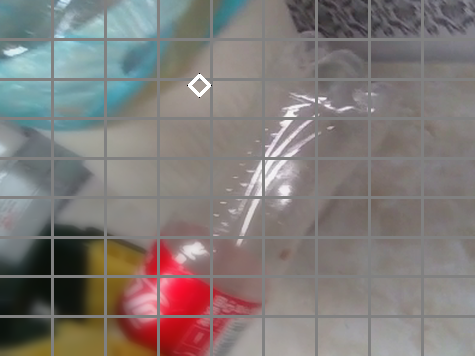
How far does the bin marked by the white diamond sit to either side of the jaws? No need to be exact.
The left/right gap between the gripper fingers and the bin marked by the white diamond measures 8 cm to the left.
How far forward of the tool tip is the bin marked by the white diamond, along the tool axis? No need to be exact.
Projected onto the approach axis, the distance from the fingertips to the bin marked by the white diamond comes to 26 cm.
